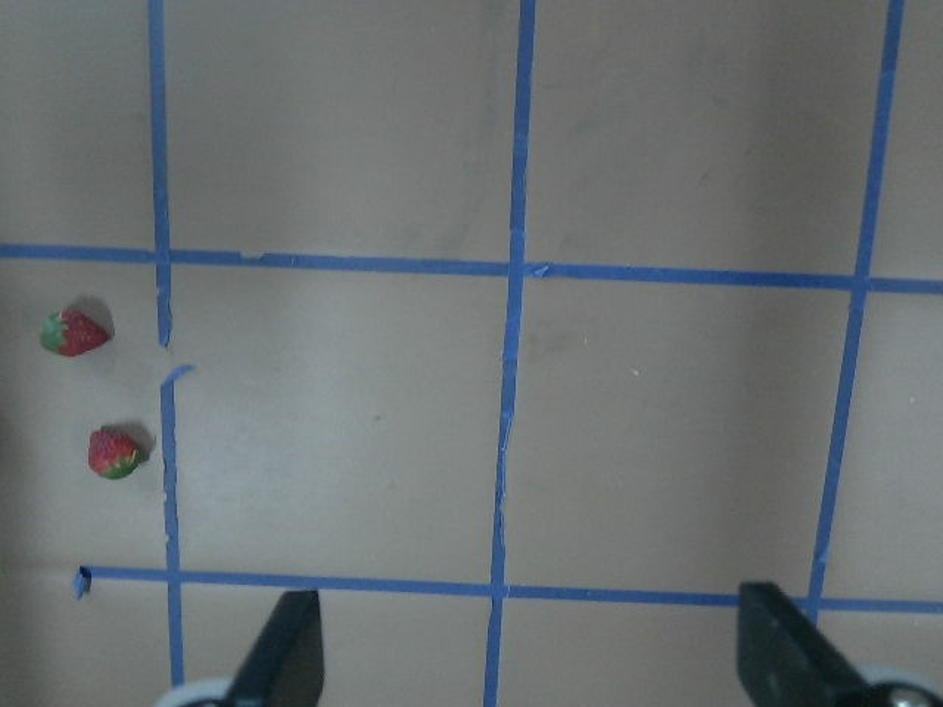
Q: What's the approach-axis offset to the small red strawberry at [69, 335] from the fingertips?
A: roughly 29.8 cm
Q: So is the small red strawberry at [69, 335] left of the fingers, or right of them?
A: left
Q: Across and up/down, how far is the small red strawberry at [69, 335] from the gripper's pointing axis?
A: left by 28.5 cm, up by 4.1 cm
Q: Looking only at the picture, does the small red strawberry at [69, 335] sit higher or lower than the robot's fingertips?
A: higher
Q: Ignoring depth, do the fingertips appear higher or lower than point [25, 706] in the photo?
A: higher
